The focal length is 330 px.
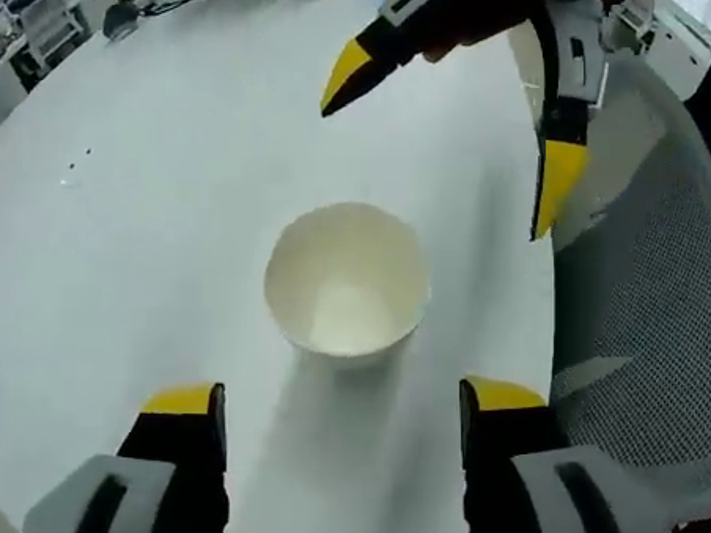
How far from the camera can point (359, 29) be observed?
471mm

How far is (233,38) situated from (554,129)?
0.583 meters

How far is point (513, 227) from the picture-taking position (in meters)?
0.291

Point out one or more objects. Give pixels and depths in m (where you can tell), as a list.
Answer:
- grey mesh office chair (647,310)
- white table (143,200): 0.306 m

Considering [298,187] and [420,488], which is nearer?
[420,488]

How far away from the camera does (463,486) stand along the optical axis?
0.646ft

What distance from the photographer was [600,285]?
243mm

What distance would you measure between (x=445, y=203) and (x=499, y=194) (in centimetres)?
6.1

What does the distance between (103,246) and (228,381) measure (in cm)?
20.8

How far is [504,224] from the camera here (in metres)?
0.292

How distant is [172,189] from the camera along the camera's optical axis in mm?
311

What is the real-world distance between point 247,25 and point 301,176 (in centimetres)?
44.2

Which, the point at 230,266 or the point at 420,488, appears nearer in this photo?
the point at 420,488

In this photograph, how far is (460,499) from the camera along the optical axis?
0.192 metres

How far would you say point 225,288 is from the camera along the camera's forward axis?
264mm

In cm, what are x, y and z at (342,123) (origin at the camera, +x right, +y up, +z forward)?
(-1.4, 16.1, 35.2)

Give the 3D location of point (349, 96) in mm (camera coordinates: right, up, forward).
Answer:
(-3, 101, 180)

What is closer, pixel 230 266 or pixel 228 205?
pixel 230 266
